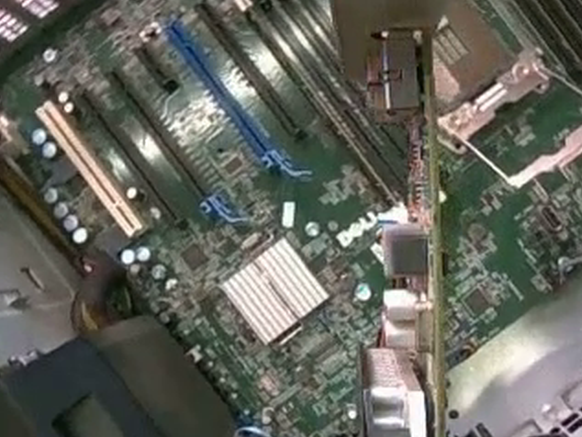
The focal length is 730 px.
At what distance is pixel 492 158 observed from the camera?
39.3 centimetres

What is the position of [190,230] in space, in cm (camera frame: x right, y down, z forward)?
(-5.5, 0.7, 40.7)

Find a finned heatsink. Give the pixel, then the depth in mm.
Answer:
[272, 287], 395 mm

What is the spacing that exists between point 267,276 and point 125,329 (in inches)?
3.48

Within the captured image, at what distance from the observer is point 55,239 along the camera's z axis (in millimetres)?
406

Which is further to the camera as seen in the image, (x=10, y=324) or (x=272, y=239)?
(x=272, y=239)

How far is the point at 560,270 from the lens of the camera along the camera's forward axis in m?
0.382

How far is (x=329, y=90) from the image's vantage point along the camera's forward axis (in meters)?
0.397

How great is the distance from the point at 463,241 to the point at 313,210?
8.5cm

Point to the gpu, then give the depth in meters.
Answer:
[404,388], 0.139 meters

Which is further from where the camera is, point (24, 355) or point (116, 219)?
point (116, 219)

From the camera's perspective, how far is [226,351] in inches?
15.85

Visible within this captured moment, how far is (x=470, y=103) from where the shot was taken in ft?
1.285

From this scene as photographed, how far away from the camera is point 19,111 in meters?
0.420

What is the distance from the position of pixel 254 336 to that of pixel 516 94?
19.4 cm

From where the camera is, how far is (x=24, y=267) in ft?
1.168

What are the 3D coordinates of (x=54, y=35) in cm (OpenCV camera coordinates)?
(-13.1, -10.1, 42.0)

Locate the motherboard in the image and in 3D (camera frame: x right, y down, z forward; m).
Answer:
[232, 171], at (-0.032, -0.025, 0.406)

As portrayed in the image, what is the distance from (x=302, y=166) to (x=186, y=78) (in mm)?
81

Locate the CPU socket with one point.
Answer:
[469, 52]
